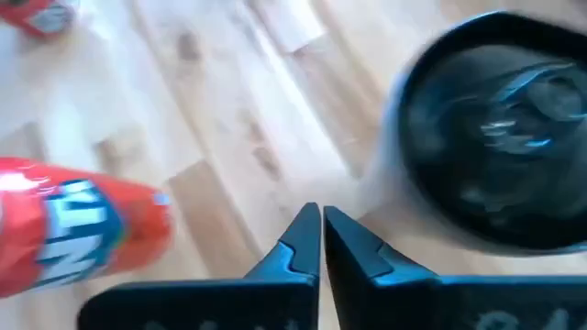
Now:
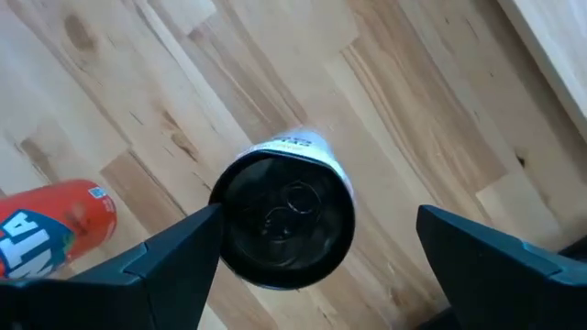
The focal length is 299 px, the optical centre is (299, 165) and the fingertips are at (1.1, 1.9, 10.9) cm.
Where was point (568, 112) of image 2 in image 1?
out of view
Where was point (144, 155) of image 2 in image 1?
[220, 167]
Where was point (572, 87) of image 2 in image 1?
out of view
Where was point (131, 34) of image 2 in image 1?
[235, 50]
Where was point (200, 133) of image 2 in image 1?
[287, 148]
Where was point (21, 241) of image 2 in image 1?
[76, 210]
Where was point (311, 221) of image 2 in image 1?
[573, 133]
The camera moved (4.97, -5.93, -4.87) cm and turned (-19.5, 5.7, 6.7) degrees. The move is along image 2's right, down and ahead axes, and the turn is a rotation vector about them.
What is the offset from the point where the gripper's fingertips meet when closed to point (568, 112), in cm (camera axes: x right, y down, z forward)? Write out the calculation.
Same point in image 1: out of view, so can't triangulate
Estimated depth ~ 21.5 cm
Right of the camera ~ 19.6 cm
Down from the camera ~ -3.9 cm
From the fingertips = (right, down, depth) - fingertips = (19.6, -3.9, 21.5) - (1.1, 1.9, 10.9) = (18.5, -5.8, 10.6) cm
Between the fingers? no
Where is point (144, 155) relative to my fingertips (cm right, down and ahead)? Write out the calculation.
Same point in image 1: (220, 167)
Lens distortion: small
With the camera's turn undone = (220, 167) rotated by (19.5, -5.7, -6.7) degrees = (176, 72)
Parallax in y = 72 - 155 = -83 px
Pixels from centre = 72 - 165 = -93 px
Depth = (focal length * move down - pixels from centre * move ahead) / parallax = (299 * (-5.93) - (-93) * (-4.87)) / (-83) = (-1773.07 - 452.91) / (-83) = -2225.98 / (-83) = 26.8 cm
Right of the camera = (x - centre x) * depth / focal length = (144 - 299) * 26.8 / 299 = -13.9 cm
Down from the camera = (y - centre y) * depth / focal length = (155 - 165) * 26.8 / 299 = -0.9 cm
From the fingertips = (right, down, depth) - fingertips = (-13.9, -0.9, 26.8) - (1.1, 1.9, 10.9) = (-15.0, -2.8, 15.9) cm
Between the fingers? no
